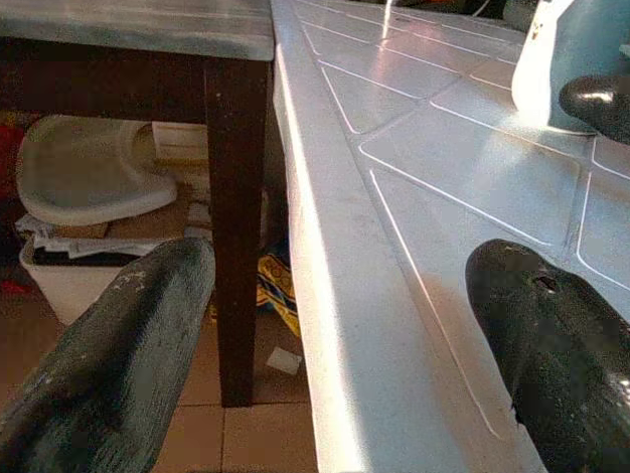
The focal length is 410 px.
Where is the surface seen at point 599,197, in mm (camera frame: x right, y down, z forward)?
(140, -19, 199)

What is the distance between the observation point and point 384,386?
0.102 meters

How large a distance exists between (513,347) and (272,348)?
83.1cm

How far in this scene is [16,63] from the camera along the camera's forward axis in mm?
373

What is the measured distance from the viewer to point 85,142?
887mm

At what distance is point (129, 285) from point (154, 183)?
0.795 metres

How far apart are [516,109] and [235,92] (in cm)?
26.2

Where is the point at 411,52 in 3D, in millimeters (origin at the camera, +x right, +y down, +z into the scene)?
(97, -185, 412)

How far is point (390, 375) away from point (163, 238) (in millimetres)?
731

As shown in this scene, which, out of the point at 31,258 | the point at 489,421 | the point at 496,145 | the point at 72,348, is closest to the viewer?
the point at 72,348

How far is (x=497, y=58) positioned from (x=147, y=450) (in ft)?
1.575

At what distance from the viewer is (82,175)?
0.817 metres

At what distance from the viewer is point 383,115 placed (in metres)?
0.260

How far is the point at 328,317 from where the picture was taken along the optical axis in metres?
0.121

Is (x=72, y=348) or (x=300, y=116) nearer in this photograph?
(x=72, y=348)

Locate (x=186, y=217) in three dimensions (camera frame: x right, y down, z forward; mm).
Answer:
(-252, -36, 805)

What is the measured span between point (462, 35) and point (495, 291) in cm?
52.2

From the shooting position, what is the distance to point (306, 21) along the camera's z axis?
0.471 metres

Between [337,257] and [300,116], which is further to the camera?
[300,116]

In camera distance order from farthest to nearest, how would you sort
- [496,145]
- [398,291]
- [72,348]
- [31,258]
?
1. [31,258]
2. [496,145]
3. [398,291]
4. [72,348]

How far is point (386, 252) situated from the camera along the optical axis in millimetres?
147

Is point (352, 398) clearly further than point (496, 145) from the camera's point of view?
No

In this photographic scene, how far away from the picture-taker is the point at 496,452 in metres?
0.089
